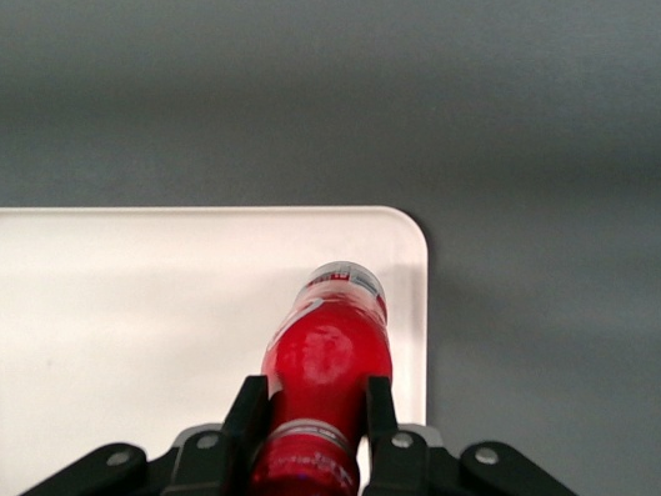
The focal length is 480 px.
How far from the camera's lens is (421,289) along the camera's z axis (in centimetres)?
35.8

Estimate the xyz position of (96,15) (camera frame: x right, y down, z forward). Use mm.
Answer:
(-180, -179, 368)

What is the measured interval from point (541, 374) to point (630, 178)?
15.6 centimetres

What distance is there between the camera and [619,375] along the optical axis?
34.8cm

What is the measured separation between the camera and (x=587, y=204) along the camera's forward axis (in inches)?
13.39

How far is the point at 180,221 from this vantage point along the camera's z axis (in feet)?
1.229

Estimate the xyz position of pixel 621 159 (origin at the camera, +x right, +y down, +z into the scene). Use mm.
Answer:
(207, -63, 335)

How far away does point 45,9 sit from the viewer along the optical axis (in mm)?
372

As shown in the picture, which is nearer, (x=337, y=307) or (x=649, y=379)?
(x=337, y=307)

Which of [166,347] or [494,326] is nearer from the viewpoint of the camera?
[494,326]

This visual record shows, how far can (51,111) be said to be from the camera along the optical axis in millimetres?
379

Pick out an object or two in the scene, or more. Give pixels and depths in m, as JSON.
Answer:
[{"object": "coke bottle", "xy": [325, 375], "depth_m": 0.148}]

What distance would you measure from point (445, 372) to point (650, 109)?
0.239 metres

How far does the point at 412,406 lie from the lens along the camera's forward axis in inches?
14.49

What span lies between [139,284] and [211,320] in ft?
0.212

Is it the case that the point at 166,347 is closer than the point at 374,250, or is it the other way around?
the point at 374,250

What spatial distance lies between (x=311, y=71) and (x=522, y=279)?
0.717ft

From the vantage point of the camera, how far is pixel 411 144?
0.351 m
